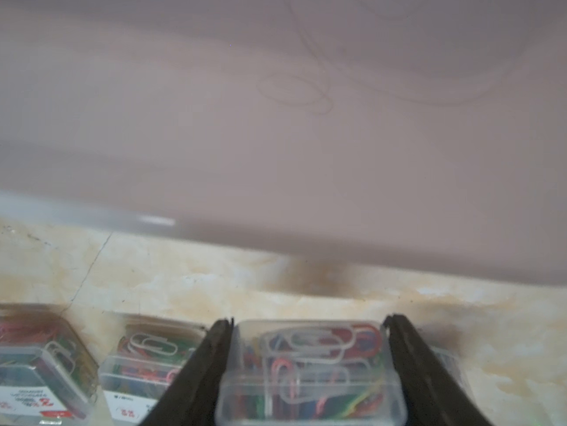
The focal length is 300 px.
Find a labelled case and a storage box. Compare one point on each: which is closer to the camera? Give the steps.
Labelled case: pixel (309, 384), depth: about 7.3 cm
Storage box: pixel (139, 370), depth: about 16.1 cm
Depths: 7.3 < 16.1
Closer to the camera: labelled case
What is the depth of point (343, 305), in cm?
15.9
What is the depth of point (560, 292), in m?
0.15
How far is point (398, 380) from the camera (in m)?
0.07
